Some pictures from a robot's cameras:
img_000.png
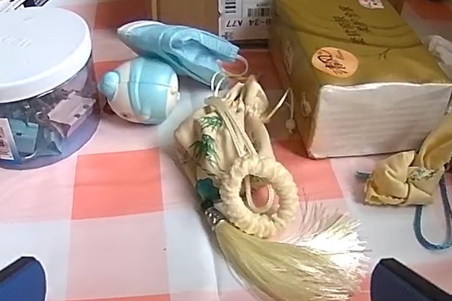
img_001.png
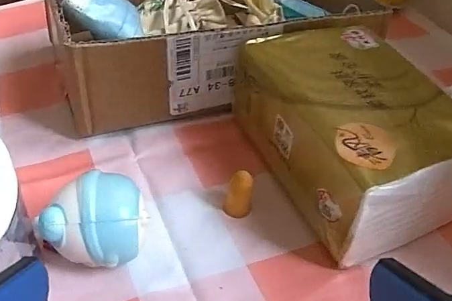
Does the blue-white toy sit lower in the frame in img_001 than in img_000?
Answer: Yes.
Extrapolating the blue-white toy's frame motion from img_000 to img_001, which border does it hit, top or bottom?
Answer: Bottom.
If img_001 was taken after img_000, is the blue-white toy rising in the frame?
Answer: No.
